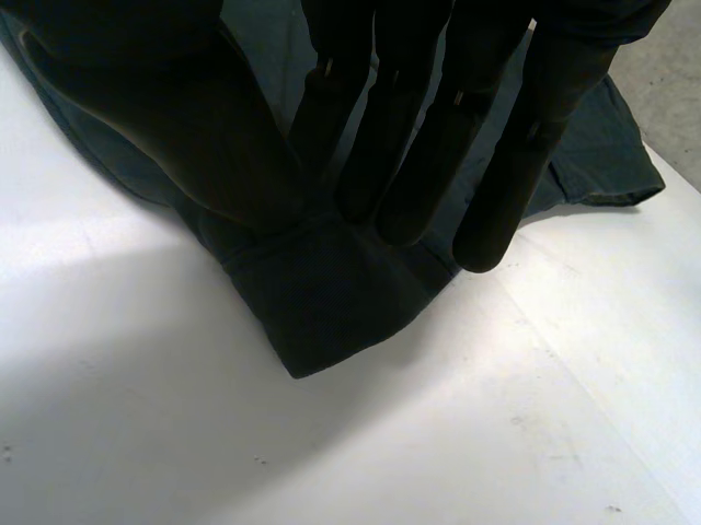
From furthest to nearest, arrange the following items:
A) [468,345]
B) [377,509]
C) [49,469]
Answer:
[468,345], [377,509], [49,469]

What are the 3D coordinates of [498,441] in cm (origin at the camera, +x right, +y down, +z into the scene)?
(5.2, 6.2, 14.6)

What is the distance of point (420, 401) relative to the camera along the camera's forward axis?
0.141m

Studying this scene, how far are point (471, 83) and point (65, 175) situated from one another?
0.409 ft

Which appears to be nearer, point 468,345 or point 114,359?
point 114,359

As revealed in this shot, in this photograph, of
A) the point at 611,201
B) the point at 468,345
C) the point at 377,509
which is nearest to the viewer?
the point at 377,509

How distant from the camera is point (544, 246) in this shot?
0.248 meters

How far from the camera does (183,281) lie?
0.423 feet

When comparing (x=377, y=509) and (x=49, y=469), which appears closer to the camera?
(x=49, y=469)

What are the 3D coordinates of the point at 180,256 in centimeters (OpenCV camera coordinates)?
(-5.2, -0.1, 13.4)

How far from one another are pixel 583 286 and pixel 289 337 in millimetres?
193

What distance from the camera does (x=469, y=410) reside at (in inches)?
5.84

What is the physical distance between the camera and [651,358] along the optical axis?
226mm

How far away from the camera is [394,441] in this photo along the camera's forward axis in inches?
5.04

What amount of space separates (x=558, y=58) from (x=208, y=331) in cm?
11.4

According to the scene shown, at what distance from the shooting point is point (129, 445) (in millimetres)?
96

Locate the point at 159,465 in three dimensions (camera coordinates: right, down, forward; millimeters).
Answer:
(-42, 47, 96)

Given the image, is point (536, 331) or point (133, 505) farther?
point (536, 331)

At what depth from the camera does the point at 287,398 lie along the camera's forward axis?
12.1 centimetres

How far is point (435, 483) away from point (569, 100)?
0.111m

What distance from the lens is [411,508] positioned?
0.385 ft

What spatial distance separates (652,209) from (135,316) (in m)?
0.446

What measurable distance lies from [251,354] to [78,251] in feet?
0.185
